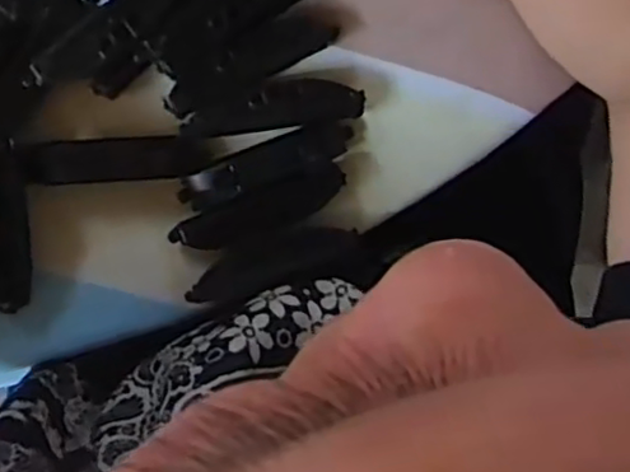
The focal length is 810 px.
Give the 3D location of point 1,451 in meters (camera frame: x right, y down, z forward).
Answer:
(-0.108, 0.074, 0.276)

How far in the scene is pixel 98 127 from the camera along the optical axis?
358 millimetres

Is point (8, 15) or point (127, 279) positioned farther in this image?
point (127, 279)

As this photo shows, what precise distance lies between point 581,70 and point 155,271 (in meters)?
0.216

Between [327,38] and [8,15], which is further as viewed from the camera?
[327,38]

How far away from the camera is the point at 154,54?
1.079 feet

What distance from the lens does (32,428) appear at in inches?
12.04

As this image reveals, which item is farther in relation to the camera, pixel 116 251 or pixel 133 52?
pixel 116 251

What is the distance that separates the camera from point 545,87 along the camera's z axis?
387 millimetres

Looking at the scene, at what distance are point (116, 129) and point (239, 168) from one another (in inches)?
2.26

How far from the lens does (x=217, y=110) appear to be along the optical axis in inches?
14.09

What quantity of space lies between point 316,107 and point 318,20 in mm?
37

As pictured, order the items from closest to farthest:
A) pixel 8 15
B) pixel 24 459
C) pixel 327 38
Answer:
pixel 24 459 < pixel 8 15 < pixel 327 38

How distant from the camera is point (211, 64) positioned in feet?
1.153

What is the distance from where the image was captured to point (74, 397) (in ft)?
1.196

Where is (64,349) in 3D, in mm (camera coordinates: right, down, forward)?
(-115, 52, 369)

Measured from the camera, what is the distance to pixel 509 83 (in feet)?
1.284

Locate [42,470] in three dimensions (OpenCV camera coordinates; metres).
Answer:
(-0.097, 0.084, 0.286)

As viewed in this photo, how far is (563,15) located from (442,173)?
0.088m

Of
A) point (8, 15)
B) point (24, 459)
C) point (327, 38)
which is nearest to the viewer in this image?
point (24, 459)

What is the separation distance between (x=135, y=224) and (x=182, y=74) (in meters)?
0.071

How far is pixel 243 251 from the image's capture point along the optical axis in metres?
0.369

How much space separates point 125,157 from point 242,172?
0.053 meters
